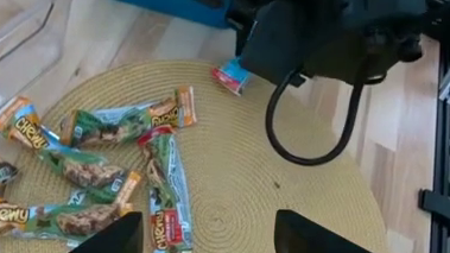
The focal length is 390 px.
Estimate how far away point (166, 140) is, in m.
0.357
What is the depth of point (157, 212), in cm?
33.6
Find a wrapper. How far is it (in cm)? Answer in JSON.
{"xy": [165, 171], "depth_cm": 34.8}
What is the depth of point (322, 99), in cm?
46.2
